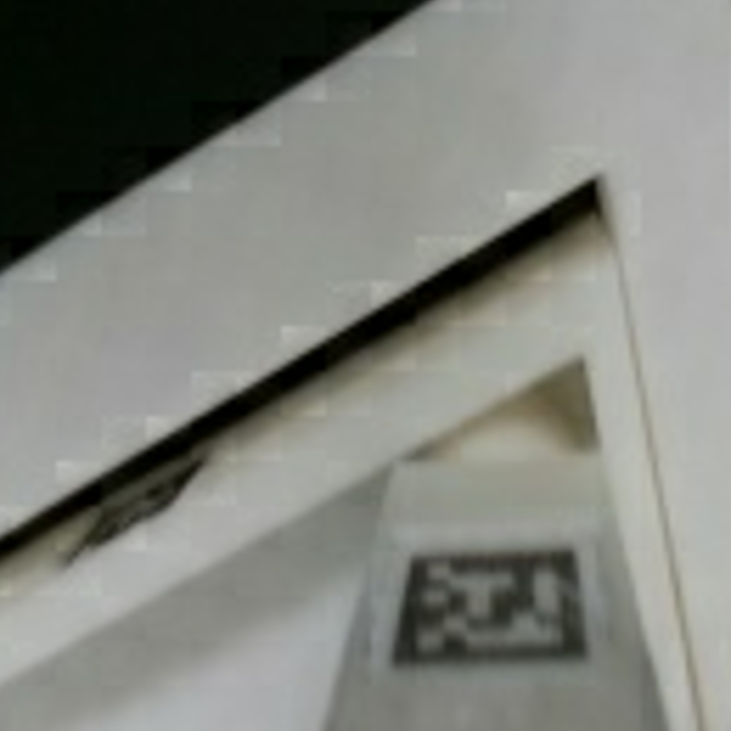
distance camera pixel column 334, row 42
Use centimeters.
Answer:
14.9 centimeters
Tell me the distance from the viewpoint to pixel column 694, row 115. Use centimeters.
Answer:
11.3 centimeters
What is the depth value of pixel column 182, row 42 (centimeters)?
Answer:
15.4 centimeters
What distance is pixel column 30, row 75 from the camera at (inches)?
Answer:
6.2 inches
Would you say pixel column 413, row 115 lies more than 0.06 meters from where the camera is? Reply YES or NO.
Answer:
YES
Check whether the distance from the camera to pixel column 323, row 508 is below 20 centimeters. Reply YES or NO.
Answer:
YES
